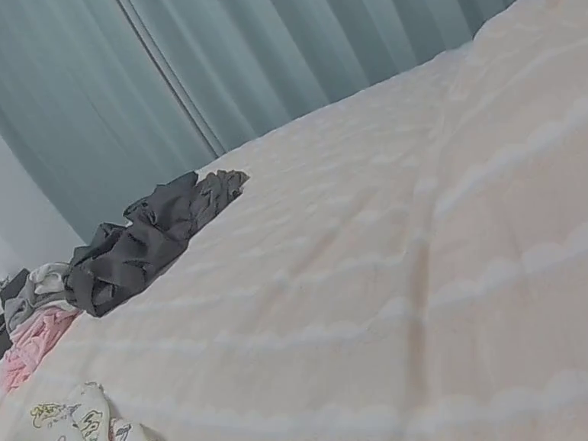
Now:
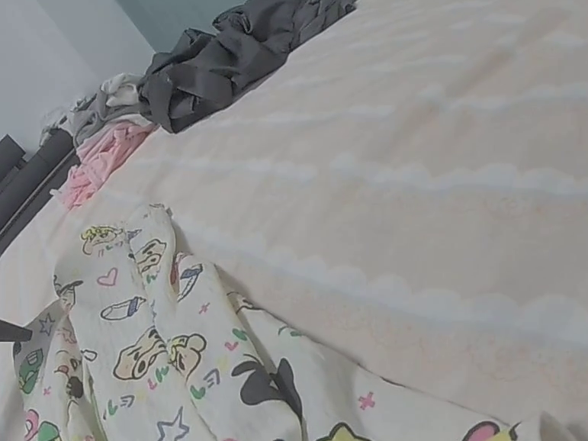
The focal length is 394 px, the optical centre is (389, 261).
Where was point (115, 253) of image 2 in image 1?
[61, 424]
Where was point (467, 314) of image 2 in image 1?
[291, 425]
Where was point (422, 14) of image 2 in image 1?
[286, 199]
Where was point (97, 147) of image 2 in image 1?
[29, 332]
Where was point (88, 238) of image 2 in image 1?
[36, 414]
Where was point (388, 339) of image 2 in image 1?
out of view
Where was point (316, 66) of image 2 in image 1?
[210, 252]
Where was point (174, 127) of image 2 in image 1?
[97, 312]
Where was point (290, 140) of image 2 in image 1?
[190, 321]
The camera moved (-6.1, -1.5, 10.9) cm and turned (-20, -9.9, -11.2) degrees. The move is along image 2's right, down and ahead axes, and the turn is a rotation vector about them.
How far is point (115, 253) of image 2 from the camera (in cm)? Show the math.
In image 1: (61, 424)
Lens distortion: too large to triangulate
Depth ~ 31.3 cm
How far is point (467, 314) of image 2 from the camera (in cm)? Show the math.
In image 1: (291, 425)
Lens distortion: too large to triangulate
Depth ~ 15.7 cm
